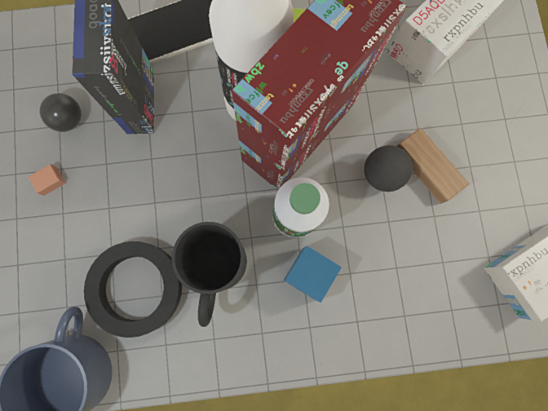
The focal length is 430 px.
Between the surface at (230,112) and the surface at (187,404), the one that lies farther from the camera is the surface at (187,404).
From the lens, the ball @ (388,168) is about 502 millimetres away.
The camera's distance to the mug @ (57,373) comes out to 499 millimetres.
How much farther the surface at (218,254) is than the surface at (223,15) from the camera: 170 millimetres.
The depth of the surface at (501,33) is 596 millimetres.
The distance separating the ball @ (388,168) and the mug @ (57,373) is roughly 457 millimetres.
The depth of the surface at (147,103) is 523 millimetres.
